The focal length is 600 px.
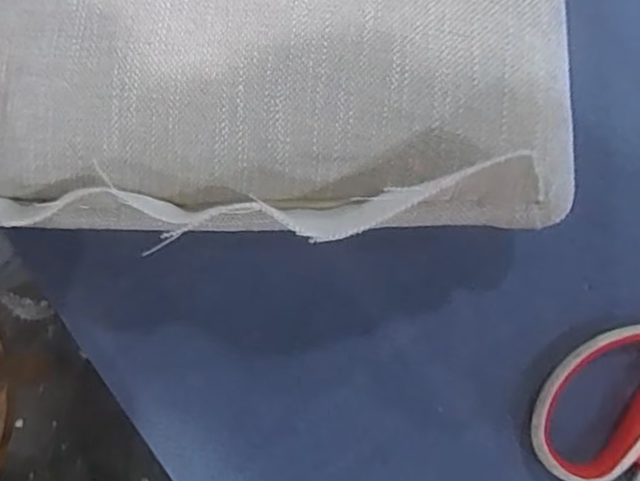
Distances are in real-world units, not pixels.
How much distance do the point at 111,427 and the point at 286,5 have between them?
89.4cm

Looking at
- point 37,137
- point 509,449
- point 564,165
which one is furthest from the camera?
point 509,449

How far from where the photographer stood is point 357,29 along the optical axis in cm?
26.7

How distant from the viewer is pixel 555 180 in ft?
0.934

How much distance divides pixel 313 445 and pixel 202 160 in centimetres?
14.9

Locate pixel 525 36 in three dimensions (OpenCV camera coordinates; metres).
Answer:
(0.089, -0.091, 0.277)

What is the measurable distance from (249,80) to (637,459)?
24.7 cm

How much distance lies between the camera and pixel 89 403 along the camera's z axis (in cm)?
98.9

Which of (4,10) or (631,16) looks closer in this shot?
(4,10)

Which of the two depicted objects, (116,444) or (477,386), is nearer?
(477,386)

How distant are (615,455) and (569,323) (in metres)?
0.060

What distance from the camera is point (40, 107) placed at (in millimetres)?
261

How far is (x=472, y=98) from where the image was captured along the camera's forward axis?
27.0 cm

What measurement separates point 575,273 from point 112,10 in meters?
0.264

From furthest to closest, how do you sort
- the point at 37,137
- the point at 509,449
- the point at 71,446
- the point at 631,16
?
the point at 71,446, the point at 631,16, the point at 509,449, the point at 37,137

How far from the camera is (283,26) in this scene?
0.266 m

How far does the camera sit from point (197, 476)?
30.7cm

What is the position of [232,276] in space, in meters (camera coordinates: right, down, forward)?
(-0.047, 0.018, 0.315)

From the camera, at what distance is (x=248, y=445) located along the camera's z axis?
0.305 metres

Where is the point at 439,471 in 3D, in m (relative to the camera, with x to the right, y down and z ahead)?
(0.053, 0.108, 0.311)

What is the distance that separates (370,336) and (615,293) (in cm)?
12.4

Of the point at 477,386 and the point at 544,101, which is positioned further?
the point at 477,386

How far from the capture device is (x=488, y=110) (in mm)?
272
